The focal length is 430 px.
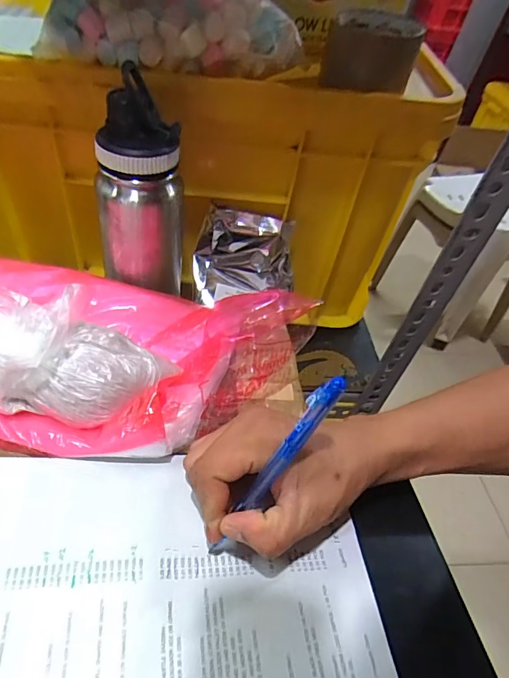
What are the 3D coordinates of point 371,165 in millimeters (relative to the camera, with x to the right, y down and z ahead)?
(109, -162, 454)

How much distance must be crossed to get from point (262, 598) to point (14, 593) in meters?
0.140

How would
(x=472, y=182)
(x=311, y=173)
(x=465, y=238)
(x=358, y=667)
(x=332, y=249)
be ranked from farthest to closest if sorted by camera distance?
1. (x=472, y=182)
2. (x=332, y=249)
3. (x=311, y=173)
4. (x=465, y=238)
5. (x=358, y=667)

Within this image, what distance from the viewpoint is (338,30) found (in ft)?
1.378

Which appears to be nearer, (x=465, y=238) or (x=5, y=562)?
(x=5, y=562)

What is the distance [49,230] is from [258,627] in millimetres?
455

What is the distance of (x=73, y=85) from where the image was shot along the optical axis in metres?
0.386

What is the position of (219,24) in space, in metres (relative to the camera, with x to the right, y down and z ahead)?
(-0.032, -0.252, 0.387)

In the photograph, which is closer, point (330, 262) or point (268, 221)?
point (268, 221)

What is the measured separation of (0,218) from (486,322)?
181.8 centimetres

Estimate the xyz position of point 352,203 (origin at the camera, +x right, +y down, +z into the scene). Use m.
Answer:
(0.100, -0.140, 0.495)

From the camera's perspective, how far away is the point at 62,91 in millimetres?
390

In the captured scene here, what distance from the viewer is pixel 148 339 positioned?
1.186ft

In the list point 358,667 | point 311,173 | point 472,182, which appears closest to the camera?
point 358,667

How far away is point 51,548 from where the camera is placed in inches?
9.10

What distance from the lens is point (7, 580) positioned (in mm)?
215

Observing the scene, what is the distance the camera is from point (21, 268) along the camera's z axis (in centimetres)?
40.1

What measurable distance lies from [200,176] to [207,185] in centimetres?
1.2

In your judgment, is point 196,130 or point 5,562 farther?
point 196,130

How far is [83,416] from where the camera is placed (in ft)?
0.924

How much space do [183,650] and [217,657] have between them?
19mm

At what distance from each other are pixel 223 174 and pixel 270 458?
1.069 ft

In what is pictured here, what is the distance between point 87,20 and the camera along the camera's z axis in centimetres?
37.0
